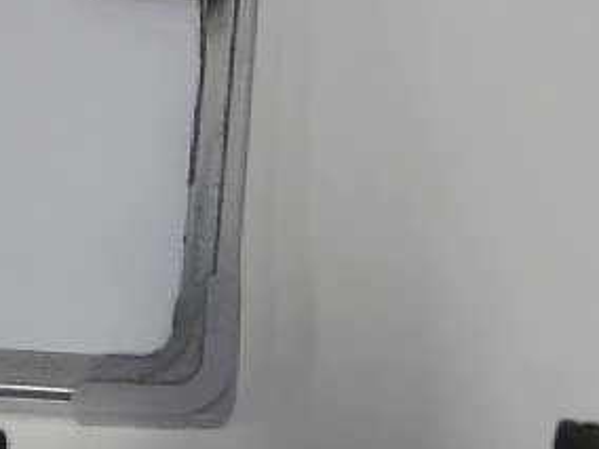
### Which of these is closer to the viewer: the point at x=174, y=272 or the point at x=587, y=15?
point at x=174, y=272

### Can you tell how far the point at x=448, y=291 is from the camera (cm)? Round it. Number only.
35

### I need to know: is the point at x=370, y=205 over 18 centimetres from the camera? Return a boolean.
true

### Say the depth of the point at x=399, y=30. Use cm. Round it. Number only.
39

### what is distance of the point at x=304, y=378 to the camera
Use cm. Round it. Number only.
33

### In this picture, how far from the camera is the point at x=32, y=222 (cm)? Round it. Number only.
34

### What's the length of the vector from the point at x=448, y=291 to the point at x=370, y=205 (cm)? Round it. Number only.
4

### Estimate the true distance between the point at x=32, y=222 and the point at x=587, y=15. Use cm. Round it. Number only.
22

